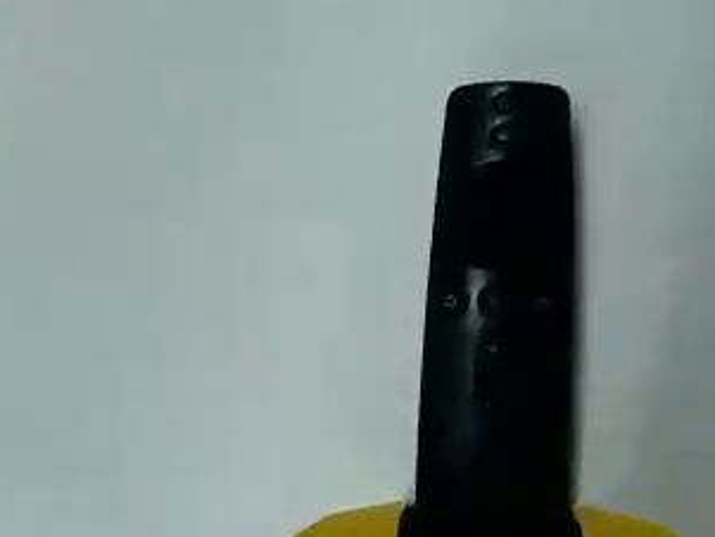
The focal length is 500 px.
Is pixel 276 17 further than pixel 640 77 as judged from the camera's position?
Yes

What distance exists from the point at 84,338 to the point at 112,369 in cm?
2.1

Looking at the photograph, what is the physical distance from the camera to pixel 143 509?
5.94 inches

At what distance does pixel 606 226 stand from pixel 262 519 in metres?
0.13

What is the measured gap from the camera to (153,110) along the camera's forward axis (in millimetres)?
196

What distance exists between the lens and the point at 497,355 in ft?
0.37

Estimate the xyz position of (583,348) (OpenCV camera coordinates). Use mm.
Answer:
(59, 22, 123)

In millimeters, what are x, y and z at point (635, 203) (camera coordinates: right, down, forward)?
(79, -19, 128)

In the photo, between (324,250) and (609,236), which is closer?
(609,236)

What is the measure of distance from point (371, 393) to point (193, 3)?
197 millimetres

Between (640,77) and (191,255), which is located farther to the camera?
(191,255)

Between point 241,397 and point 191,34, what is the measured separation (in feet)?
0.52

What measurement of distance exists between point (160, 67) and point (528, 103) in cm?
16.5

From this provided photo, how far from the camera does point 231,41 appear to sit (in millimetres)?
193

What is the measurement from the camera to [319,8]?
18.4 centimetres

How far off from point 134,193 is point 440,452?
150mm

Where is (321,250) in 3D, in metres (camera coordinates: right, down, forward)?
(-0.011, -0.005, 0.153)

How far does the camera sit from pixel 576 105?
0.14 metres

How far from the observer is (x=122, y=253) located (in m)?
0.18

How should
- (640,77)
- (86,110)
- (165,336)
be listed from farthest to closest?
(86,110)
(165,336)
(640,77)

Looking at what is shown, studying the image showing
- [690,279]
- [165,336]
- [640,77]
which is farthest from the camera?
[165,336]

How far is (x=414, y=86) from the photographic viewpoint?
0.16 metres

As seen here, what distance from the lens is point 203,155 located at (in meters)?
0.18
